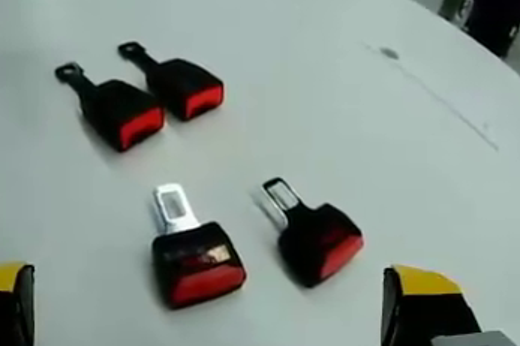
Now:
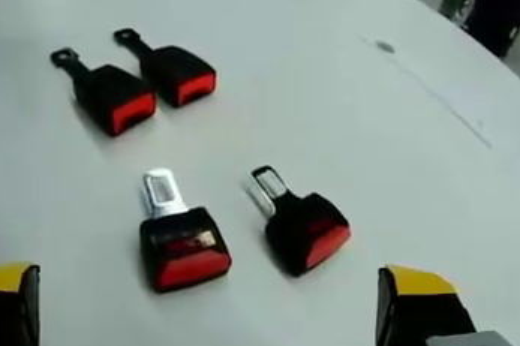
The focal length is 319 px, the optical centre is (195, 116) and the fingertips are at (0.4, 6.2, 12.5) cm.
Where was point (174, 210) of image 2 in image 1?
[186, 226]
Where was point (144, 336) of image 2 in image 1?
out of view
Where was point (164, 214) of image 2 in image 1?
[176, 231]
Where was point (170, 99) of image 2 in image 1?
[177, 113]
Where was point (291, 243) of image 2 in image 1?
[304, 255]
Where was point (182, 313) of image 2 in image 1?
[196, 328]
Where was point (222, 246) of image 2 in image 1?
[236, 260]
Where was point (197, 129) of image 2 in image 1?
[205, 142]
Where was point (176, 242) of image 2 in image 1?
[190, 258]
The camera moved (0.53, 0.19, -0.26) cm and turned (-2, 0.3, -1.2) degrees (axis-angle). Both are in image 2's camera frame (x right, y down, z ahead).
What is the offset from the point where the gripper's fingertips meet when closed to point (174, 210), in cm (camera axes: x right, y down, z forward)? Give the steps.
In image 1: (186, 226)
Lens distortion: small
Without the rotation = (186, 226) rotated by (2, -0.3, 1.2) degrees = (182, 213)
Disparity in x = 182 - 174 = 8 px, too small to triangulate
Depth: about 22.3 cm
Right of the camera: about -1.5 cm
Down from the camera: about 6.8 cm
From the fingertips = (right, down, depth) - fingertips = (-1.5, 6.8, 22.3) - (0.4, 6.2, 12.5) = (-1.9, 0.6, 9.8) cm
Between the fingers? no
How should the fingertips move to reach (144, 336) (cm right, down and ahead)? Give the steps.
In image 1: out of view, so can't triangulate
Depth: about 16.3 cm
Right of the camera: about -3.2 cm
Down from the camera: about 13.7 cm
From the fingertips = (right, down, depth) - fingertips = (-3.2, 13.7, 16.3) - (0.4, 6.2, 12.5) = (-3.6, 7.5, 3.8) cm
Between the fingers? no
